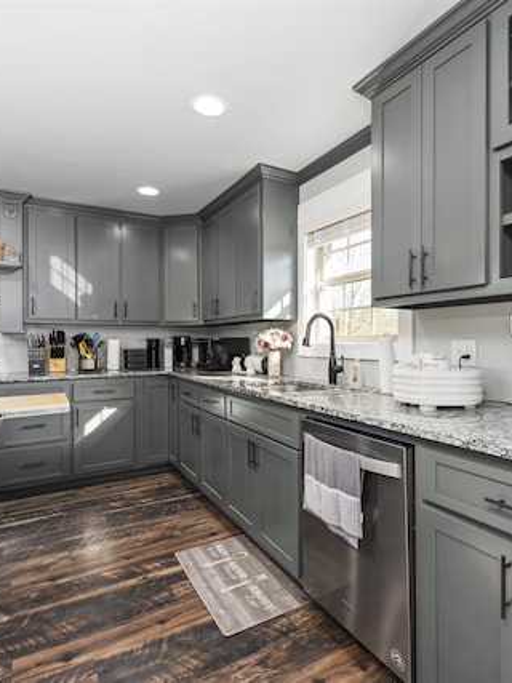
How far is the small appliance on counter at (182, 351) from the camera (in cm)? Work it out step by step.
Opposite edges: (181, 336), (182, 369)
True span ~ 35.8 cm
Span in pixels = sqrt((182 - 181)**2 + (369 - 336)**2) = 33 px
Focal length ~ 410 px
Depth = focal length * true span / span in pixels = 410 * 35.8 / 33 = 444.8 cm
